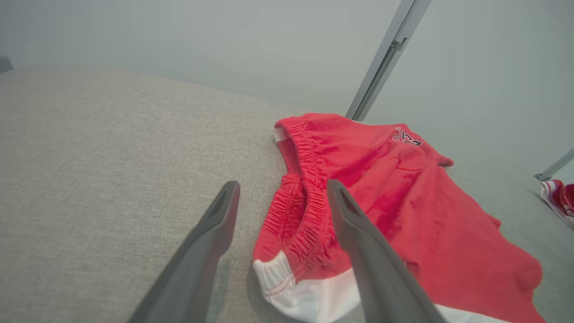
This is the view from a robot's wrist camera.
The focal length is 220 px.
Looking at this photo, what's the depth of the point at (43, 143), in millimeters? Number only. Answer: 181
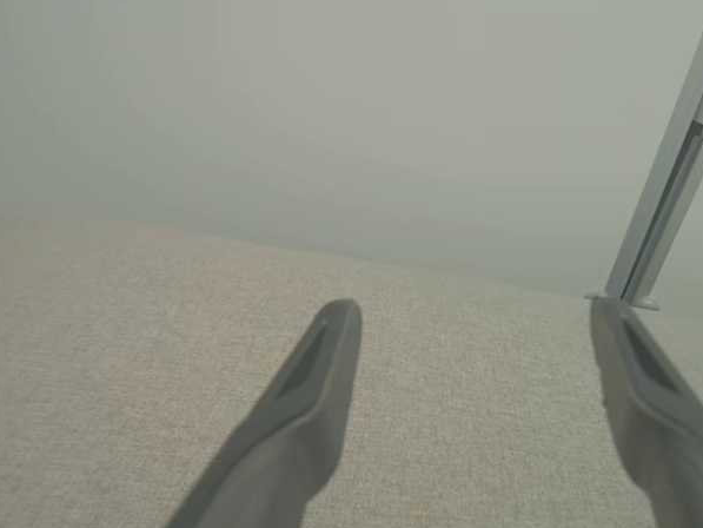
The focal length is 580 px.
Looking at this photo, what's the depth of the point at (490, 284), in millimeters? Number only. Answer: 450
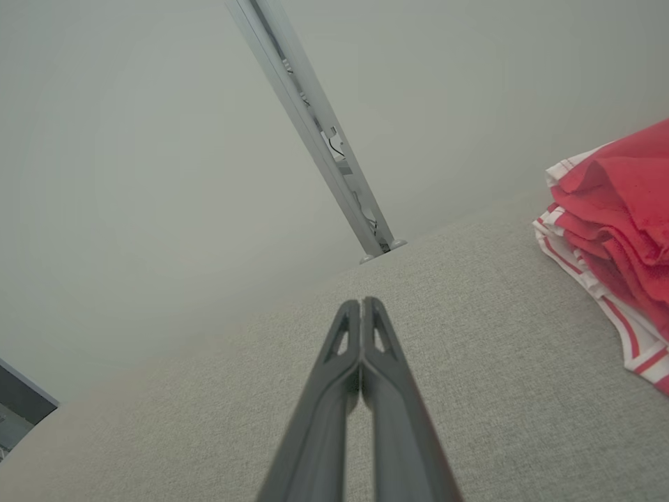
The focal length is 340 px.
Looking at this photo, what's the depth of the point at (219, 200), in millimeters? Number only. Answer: 726
